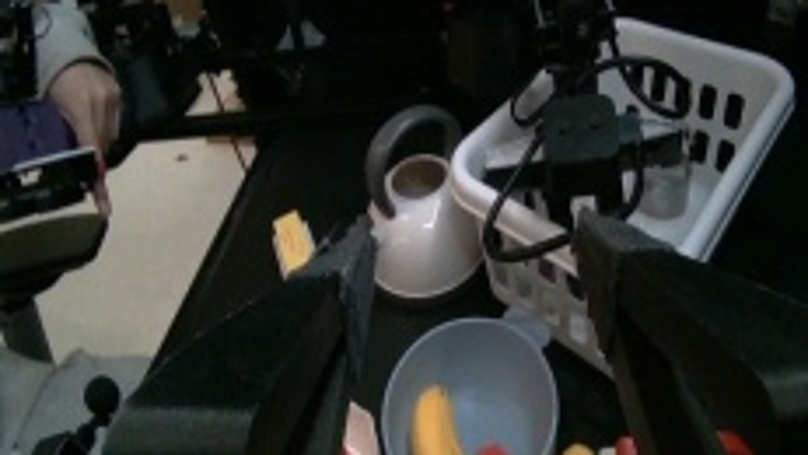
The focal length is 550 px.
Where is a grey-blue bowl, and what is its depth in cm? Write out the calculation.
Location: (494, 372)
Endpoints: (382, 418), (552, 432)
Apparent span = √((552 − 382)² + (432 − 418)²) = 171 px
Actual span ≈ 12.1 cm
Distance from the camera = focal length × actual span ÷ apparent span = 550 × 12.1 ÷ 171 = 38.9 cm
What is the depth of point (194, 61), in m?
0.81
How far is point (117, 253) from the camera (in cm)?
172.7
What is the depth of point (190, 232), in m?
1.75
